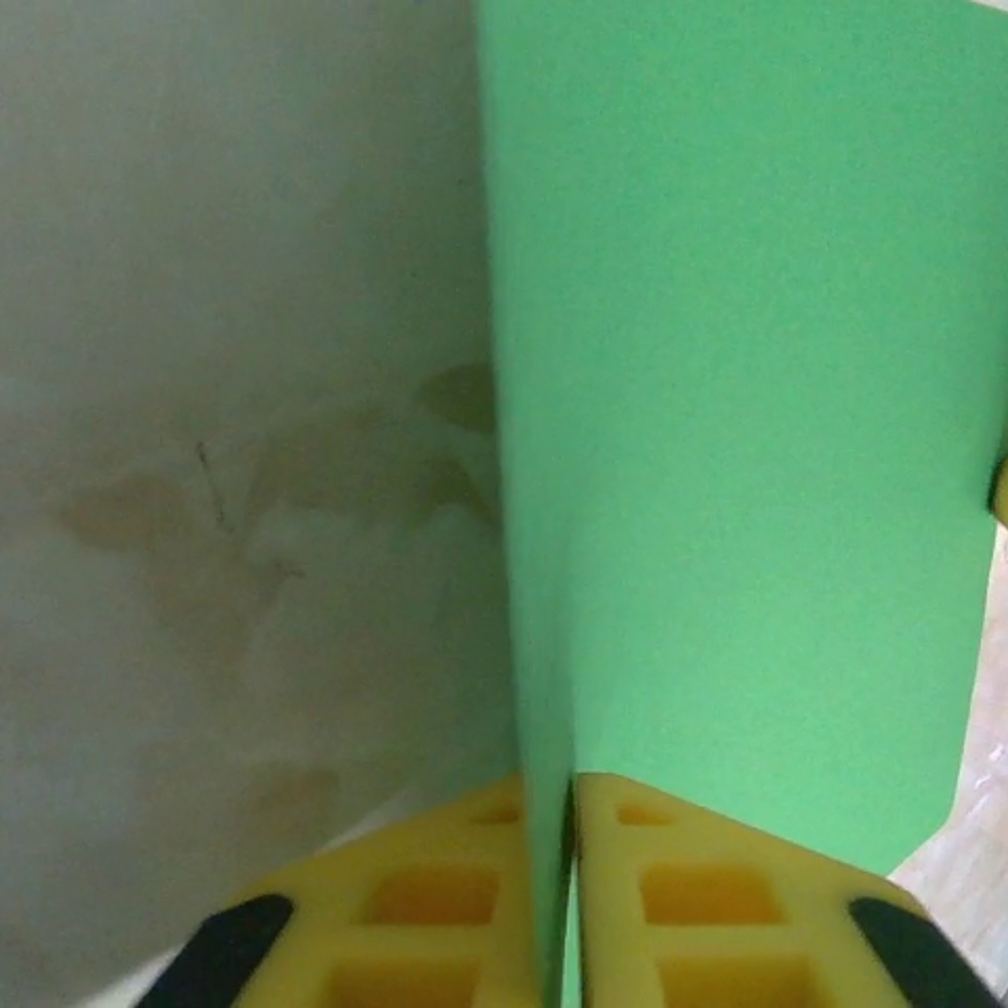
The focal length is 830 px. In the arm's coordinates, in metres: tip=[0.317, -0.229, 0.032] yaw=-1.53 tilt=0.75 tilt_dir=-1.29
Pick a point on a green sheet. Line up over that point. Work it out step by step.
Green sheet: at (771, 211)
Where the gripper would land: (475, 745)
Error right in the image ≈ 0.054 m
Error up in the image ≈ 0.068 m
Image right, in the arm's axes = (cos(yaw), sin(yaw)) = (cos(-1.53), sin(-1.53)) = (0.041, -0.999)
Image up, in the arm's axes = (-sin(yaw), cos(yaw)) = (0.999, 0.041)
Move = error right × image right + error up × image up = 0.054 × (0.041, -0.999) + 0.068 × (0.999, 0.041) = (0.070, -0.051) m
New position = tip + move = (0.317, -0.229) + (0.070, -0.051) = (0.387, -0.280) m
Length of the move = √(0.070² + (-0.051)²) = 0.087 m
Already lined up (within 0.02 m)? 0.087 ≥ 0.02, so no
